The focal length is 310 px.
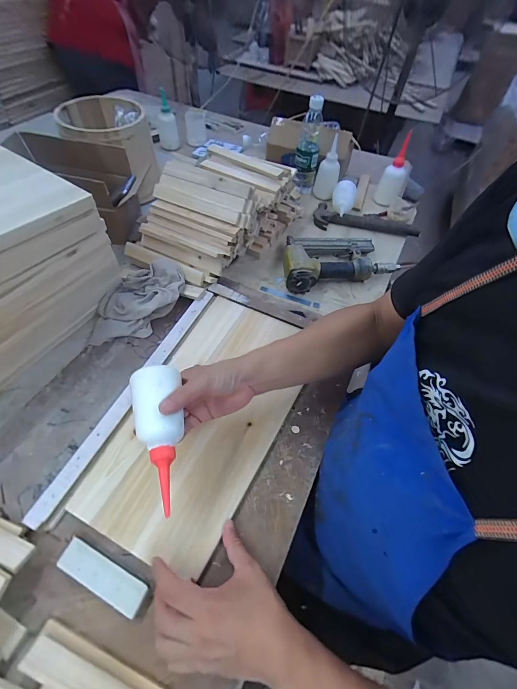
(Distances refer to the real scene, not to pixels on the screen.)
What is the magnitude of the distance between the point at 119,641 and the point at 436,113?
2077 millimetres

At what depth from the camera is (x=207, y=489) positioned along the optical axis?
428 millimetres

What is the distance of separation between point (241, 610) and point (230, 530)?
0.286 feet

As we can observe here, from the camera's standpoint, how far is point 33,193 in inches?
18.33

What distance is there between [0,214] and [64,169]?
1.288ft

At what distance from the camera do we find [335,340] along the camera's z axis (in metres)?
0.45

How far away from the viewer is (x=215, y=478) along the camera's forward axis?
0.44m

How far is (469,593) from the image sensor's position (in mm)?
239

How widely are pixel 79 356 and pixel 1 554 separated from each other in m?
0.30

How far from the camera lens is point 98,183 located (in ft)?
2.00

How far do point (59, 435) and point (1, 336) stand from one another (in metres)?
0.18

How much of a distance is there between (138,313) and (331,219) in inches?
21.93

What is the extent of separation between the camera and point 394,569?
0.970 ft

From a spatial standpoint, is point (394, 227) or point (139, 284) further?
point (394, 227)

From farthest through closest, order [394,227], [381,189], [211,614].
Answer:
[381,189]
[394,227]
[211,614]

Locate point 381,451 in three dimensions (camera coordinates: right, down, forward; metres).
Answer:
(0.126, 0.110, 0.319)

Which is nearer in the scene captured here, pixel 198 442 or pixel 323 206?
pixel 198 442

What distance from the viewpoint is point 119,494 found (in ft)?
1.37

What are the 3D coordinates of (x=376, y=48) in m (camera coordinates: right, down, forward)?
(0.587, -1.481, 1.547)

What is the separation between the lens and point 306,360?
0.44 meters

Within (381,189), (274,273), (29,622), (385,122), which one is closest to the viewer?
(29,622)

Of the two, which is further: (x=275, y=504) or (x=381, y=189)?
(x=381, y=189)

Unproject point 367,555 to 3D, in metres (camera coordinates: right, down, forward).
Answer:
(0.119, 0.231, 0.340)
